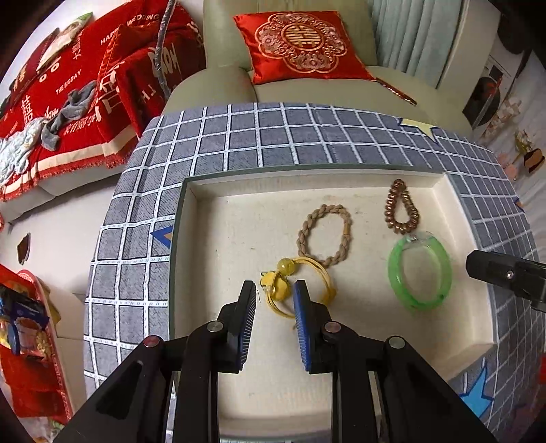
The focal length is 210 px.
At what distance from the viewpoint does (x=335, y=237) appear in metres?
0.183

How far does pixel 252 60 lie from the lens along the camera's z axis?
53.0cm

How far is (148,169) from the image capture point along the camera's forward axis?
0.233 metres

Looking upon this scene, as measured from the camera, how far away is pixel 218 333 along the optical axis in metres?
0.070

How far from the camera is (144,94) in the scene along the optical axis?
462 millimetres

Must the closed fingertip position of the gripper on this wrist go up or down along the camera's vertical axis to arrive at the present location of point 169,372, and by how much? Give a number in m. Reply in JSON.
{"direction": "down", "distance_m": 0.017}

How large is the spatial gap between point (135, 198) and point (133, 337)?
0.520 feet

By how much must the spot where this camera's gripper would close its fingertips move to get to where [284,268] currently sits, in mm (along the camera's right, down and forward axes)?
(7, -7, 32)

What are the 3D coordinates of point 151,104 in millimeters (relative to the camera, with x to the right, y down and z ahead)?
(-401, -417, 500)

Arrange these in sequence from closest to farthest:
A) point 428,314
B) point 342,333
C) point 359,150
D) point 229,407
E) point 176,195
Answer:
1. point 342,333
2. point 229,407
3. point 428,314
4. point 176,195
5. point 359,150

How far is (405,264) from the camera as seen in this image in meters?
0.171

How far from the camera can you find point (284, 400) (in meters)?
0.125

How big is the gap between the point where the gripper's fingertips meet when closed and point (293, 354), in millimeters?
61

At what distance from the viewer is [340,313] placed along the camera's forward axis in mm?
154

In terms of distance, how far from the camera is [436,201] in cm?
20.6

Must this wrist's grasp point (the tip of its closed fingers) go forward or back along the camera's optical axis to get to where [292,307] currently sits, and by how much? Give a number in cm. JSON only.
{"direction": "forward", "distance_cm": 2.7}

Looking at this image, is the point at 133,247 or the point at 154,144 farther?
the point at 154,144

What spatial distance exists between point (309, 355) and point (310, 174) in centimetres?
15.7

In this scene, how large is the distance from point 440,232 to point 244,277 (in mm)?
219

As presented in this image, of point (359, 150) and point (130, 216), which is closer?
point (130, 216)

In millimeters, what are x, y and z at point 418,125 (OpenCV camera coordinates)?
(264, -199, 283)

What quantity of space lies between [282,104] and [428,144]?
25.1 cm

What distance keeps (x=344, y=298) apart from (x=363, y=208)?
9.2 cm

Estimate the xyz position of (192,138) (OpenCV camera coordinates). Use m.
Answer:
(-0.115, -0.130, 0.254)

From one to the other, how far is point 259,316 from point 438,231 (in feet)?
0.699

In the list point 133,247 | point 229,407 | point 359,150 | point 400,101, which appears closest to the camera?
point 229,407

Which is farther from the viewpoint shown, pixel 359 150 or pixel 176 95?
pixel 176 95
